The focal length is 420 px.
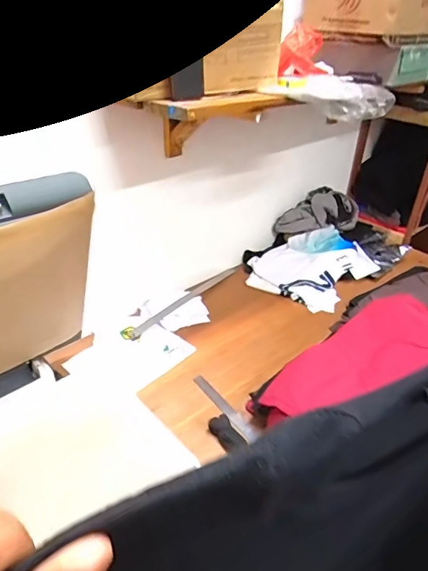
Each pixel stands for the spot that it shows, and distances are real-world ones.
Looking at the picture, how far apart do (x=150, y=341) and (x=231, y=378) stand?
0.836 feet

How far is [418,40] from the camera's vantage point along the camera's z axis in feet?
3.630

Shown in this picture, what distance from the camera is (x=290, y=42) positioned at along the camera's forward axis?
1.053 meters

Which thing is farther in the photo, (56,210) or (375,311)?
(375,311)

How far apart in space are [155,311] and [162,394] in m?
0.288

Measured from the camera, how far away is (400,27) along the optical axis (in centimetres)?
104.1

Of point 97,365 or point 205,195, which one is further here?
point 205,195

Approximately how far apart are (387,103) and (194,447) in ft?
2.952

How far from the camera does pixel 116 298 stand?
1325mm

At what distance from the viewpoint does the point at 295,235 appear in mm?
1605

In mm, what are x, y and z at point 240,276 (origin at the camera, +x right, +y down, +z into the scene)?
(94, -32, 1508)

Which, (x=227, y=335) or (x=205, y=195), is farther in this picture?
(x=205, y=195)

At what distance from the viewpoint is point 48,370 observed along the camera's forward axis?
0.938 meters

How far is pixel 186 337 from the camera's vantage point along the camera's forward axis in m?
1.243

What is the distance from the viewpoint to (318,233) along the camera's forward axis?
61.45 inches

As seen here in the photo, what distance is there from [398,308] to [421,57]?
70.1 cm

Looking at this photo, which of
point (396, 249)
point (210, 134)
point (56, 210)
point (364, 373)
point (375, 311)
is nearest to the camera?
point (56, 210)

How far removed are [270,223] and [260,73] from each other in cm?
77.1

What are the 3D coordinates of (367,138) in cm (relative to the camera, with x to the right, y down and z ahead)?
(65.3, -62.6, 178.3)

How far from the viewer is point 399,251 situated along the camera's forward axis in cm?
161.9

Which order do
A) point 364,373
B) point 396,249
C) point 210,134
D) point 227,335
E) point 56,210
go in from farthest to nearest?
point 396,249 > point 210,134 > point 227,335 > point 364,373 > point 56,210

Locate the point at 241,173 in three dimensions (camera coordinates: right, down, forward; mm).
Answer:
(101, -409, 1534)

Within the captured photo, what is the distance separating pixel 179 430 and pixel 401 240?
127.6cm
